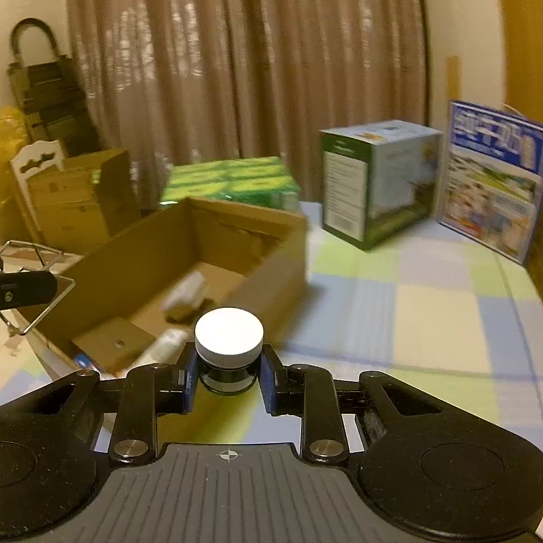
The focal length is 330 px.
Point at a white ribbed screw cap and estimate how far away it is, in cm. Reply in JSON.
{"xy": [227, 334], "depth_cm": 12.9}
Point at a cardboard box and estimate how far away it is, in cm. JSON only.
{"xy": [86, 202], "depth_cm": 116.9}
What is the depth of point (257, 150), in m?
1.50
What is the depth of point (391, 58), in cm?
111.1
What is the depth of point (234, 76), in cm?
135.8
